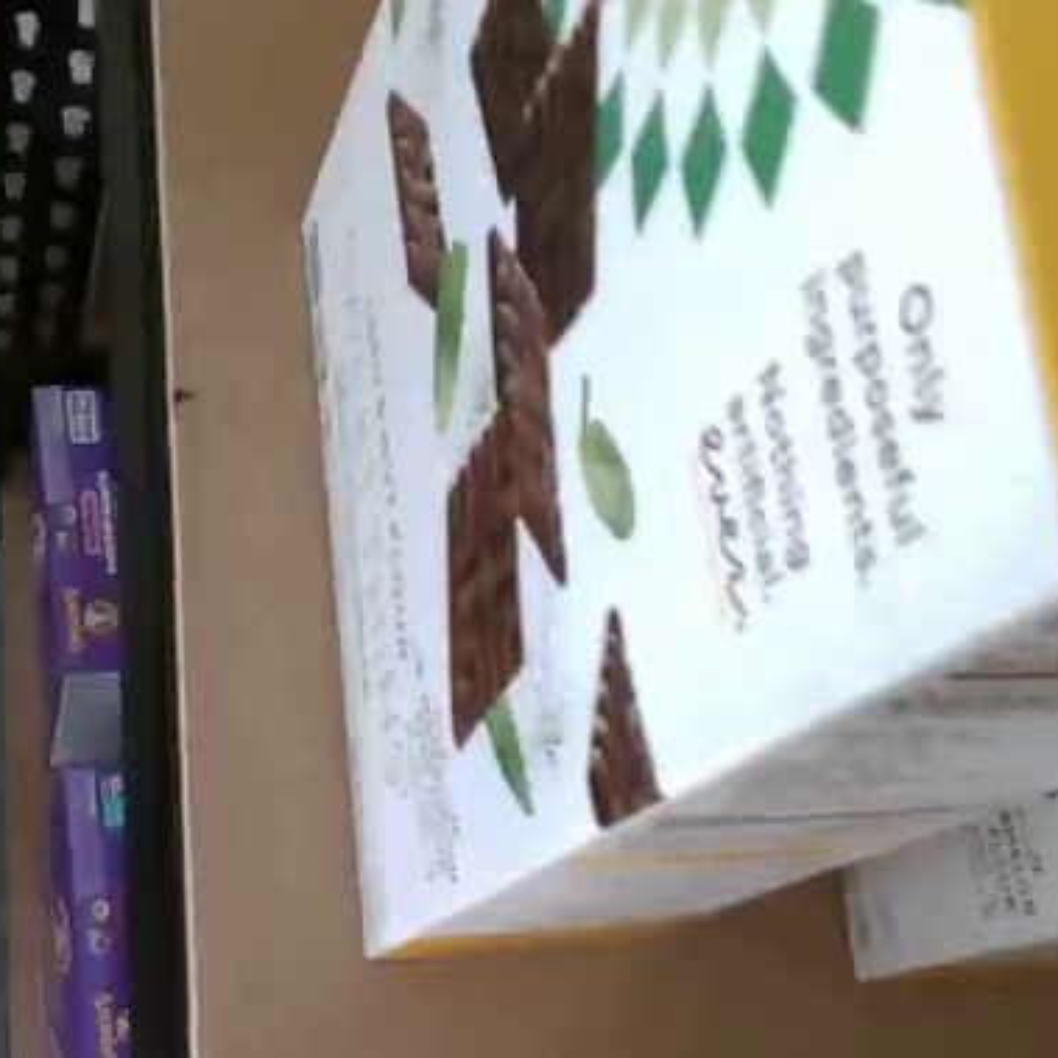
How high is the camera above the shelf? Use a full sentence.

The lens's height over the shelf is 28.3 cm.

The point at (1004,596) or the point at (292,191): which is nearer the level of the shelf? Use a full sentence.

Of the point at (1004,596) and the point at (292,191), the point at (292,191) is lower.

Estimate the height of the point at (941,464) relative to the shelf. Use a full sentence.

The point at (941,464) is 18.5 cm above the shelf.

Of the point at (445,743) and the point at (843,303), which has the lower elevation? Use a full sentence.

Of the point at (445,743) and the point at (843,303), the point at (445,743) is lower.

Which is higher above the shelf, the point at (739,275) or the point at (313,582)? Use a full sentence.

Of the point at (739,275) and the point at (313,582), the point at (739,275) is higher.

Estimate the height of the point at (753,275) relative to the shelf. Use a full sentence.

Relative to the shelf, the height of the point at (753,275) is 16.6 cm.

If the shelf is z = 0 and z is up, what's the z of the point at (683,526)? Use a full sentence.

Relative to the shelf, the height of the point at (683,526) is 14.6 cm.

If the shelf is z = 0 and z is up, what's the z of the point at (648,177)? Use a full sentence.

Relative to the shelf, the height of the point at (648,177) is 15.0 cm.

